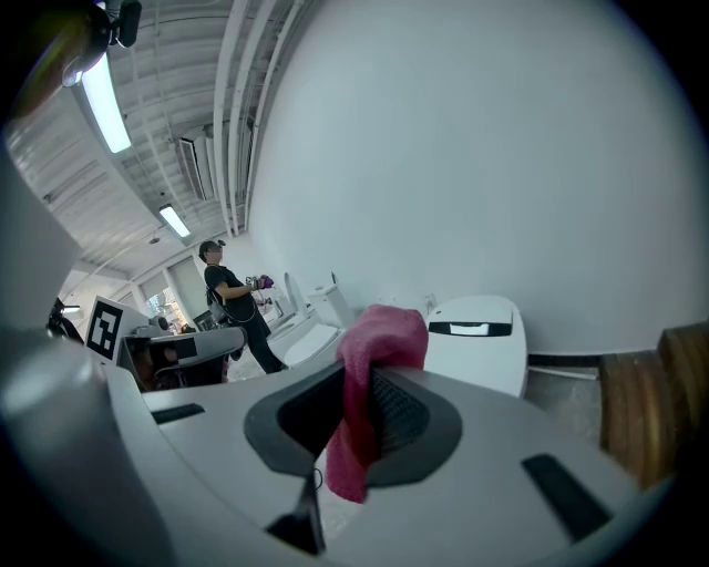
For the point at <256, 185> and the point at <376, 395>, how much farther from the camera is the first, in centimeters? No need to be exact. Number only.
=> 197
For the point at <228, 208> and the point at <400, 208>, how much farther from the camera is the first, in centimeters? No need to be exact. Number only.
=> 173
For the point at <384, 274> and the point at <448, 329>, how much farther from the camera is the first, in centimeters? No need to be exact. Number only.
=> 57
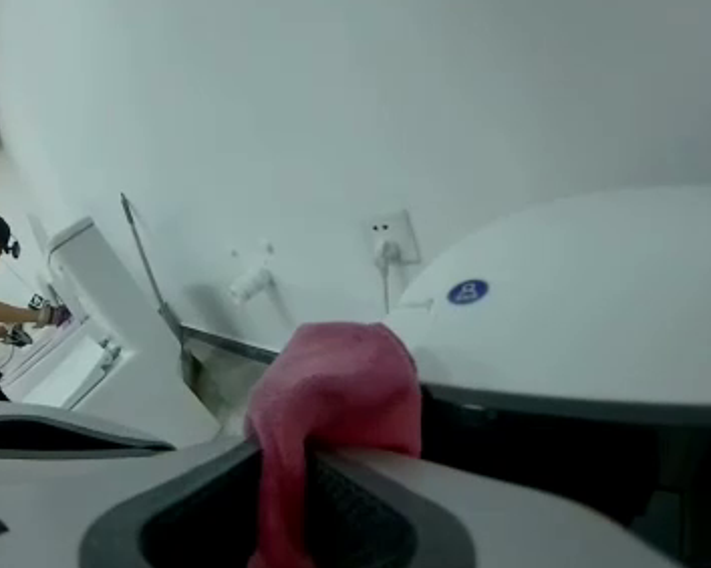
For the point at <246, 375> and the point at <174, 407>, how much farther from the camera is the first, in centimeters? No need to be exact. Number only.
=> 35
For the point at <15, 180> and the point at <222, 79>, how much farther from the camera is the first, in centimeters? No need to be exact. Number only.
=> 155
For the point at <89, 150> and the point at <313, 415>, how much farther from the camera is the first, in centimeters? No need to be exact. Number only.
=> 69
